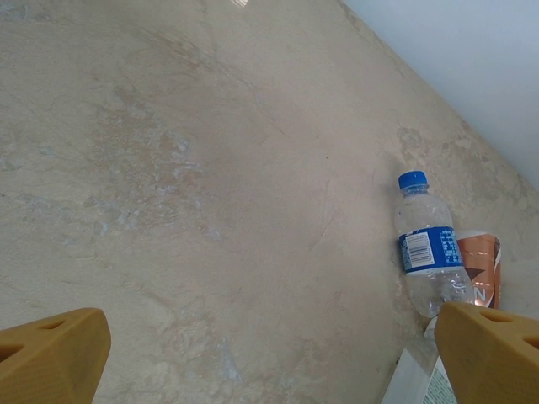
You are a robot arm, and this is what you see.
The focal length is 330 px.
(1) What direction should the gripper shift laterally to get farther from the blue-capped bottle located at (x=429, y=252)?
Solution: Left
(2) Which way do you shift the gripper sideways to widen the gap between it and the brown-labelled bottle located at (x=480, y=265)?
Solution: Left
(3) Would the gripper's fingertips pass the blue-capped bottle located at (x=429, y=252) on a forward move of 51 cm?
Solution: Yes
